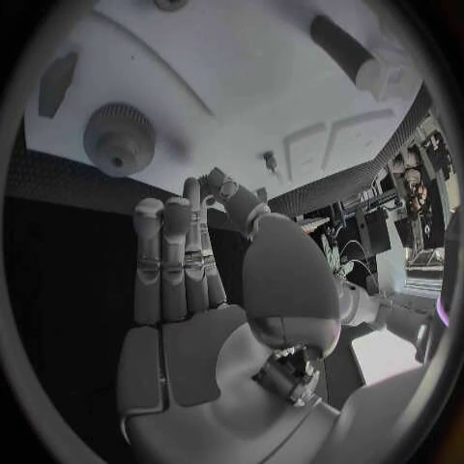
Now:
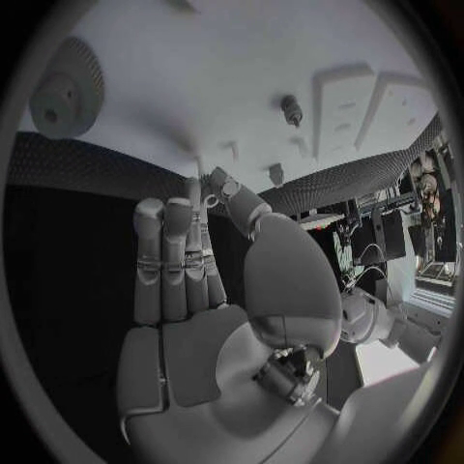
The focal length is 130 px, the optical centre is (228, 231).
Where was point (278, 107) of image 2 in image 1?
[261, 158]
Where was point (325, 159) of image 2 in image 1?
[298, 181]
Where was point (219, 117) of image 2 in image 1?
[224, 167]
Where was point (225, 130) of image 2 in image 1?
[227, 173]
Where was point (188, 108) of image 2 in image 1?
[206, 163]
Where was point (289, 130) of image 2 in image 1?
[269, 171]
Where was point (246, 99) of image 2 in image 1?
[241, 157]
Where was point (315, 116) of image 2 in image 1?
[286, 159]
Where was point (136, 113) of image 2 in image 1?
[172, 164]
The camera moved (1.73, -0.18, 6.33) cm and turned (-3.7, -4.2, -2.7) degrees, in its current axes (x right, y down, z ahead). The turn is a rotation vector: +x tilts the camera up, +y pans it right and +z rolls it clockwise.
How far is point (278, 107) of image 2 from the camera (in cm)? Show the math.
Match in image 1: (261, 158)
Lens distortion: too large to triangulate
Estimated depth: about 8.3 cm
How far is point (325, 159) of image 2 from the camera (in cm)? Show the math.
Match in image 1: (298, 181)
Lens distortion: too large to triangulate
Estimated depth: about 15.4 cm
